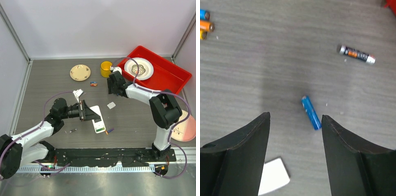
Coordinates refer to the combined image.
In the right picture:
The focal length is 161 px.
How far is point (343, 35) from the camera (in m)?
0.187
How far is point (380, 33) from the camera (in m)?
0.187
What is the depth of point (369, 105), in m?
0.196
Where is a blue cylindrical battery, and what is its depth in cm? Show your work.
Location: (311, 112)
Edge pixels: (303, 96), (319, 130)
Span in the image = √((319 - 303)² + (130 - 96)²) = 38 px
Real span ≈ 4.4 cm
Depth = focal length × real span / span in the image = 161 × 4.4 / 38 = 18.6 cm
